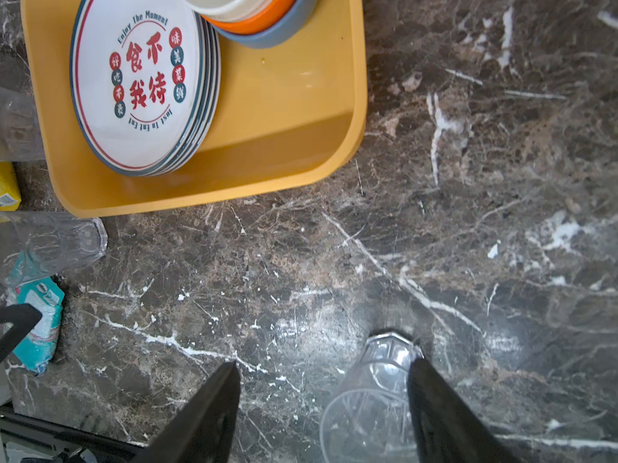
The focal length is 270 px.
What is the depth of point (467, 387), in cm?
23.6
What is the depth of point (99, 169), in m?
0.325
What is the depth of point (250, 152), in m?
0.281
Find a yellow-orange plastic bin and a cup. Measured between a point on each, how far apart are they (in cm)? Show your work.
Yellow-orange plastic bin: pixel (286, 132), depth ≈ 26.5 cm
Cup: pixel (37, 243), depth ≈ 31.0 cm
Offset in the image plane ≈ 31.5 cm
Depth offset = 31.0 − 26.5 = 4.5 cm
Total distance = √(offset in the image plane² + depth offset²) = √(31.5² + 4.5²) = 31.8 cm
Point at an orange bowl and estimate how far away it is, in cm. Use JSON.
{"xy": [265, 19], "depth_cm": 20.3}
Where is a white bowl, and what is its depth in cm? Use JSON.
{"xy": [223, 2], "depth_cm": 18.4}
